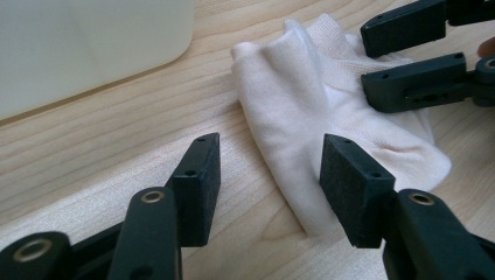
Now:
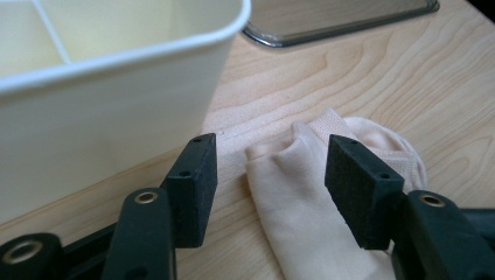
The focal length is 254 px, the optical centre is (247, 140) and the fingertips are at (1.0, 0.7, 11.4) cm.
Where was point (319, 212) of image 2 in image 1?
[312, 118]
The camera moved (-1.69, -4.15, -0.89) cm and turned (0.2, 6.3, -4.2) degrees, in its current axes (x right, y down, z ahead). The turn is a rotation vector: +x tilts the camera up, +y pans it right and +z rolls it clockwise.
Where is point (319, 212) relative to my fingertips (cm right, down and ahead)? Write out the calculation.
Same point in image 1: (312, 118)
Lens distortion: small
Without the rotation = (312, 118) rotated by (-0.2, -6.3, 4.2) degrees = (284, 123)
Shift in y = 123 - 212 = -89 px
Pixels from centre = 123 - 140 = -17 px
Depth = (focal length * move down - pixels from centre * move ahead) / shift = (254 * (-4.15) - (-17) * (-0.89)) / (-89) = (-1054.1 - 15.13) / (-89) = -1069.23 / (-89) = 12.0 cm
Right of the camera = (x - centre x) * depth / focal length = (319 - 247) * 12.0 / 254 = 3.4 cm
Down from the camera = (y - centre y) * depth / focal length = (212 - 140) * 12.0 / 254 = 3.4 cm
From the fingertips = (right, down, depth) - fingertips = (3.4, 3.4, 12.0) - (1.0, 0.7, 11.4) = (2.4, 2.7, 0.6) cm
Would closing now pinch that exact spot? no
